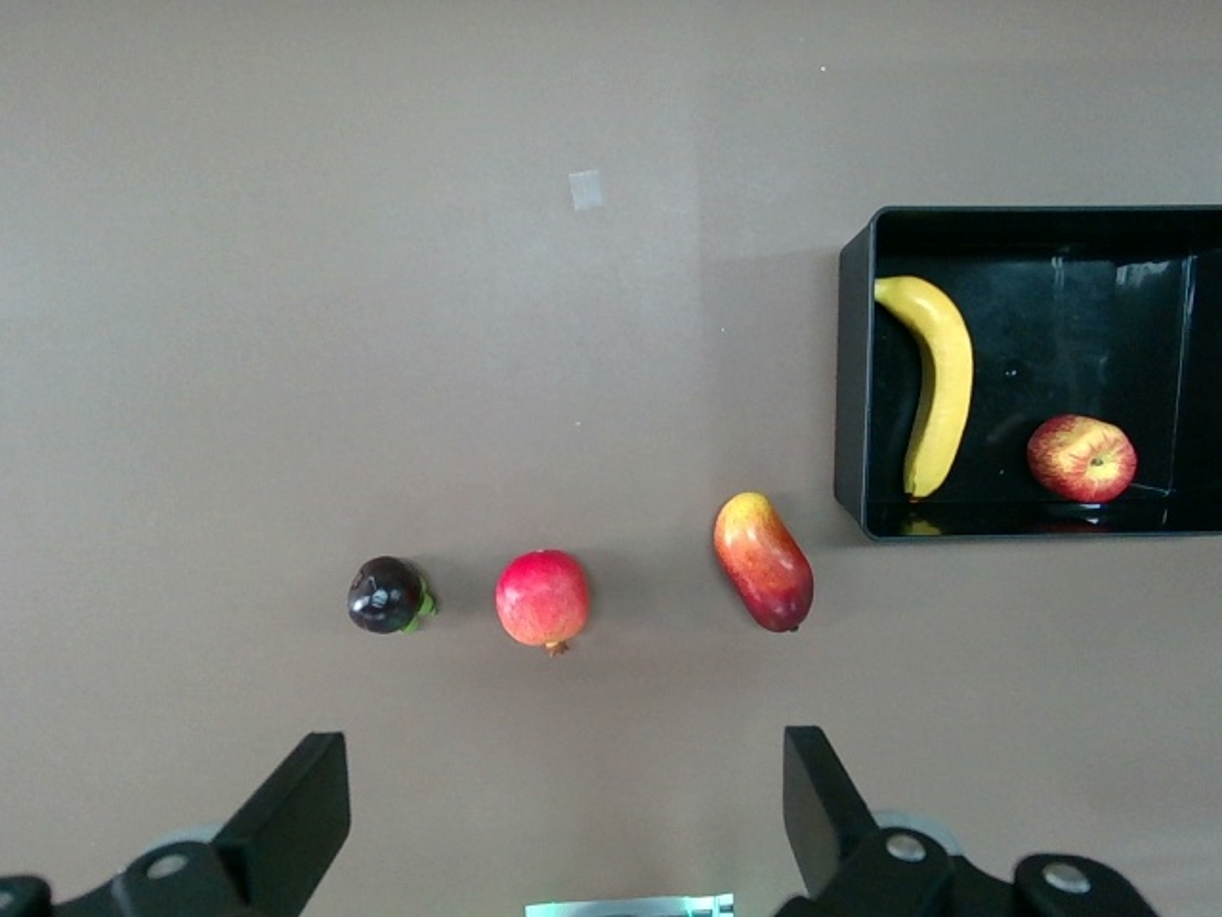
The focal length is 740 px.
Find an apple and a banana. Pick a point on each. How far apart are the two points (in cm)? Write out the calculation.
Apple: at (1079, 457), depth ≈ 57.8 cm
Banana: at (913, 300), depth ≈ 59.4 cm
Gap in the image plane ≈ 17.8 cm
Depth gap = 59.4 - 57.8 = 1.6 cm
Total distance = √(gap in the image plane² + depth gap²) = √(17.8² + 1.6²) = 17.9 cm
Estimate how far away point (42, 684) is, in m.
0.652
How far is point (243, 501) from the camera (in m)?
0.633
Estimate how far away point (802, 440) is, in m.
0.637
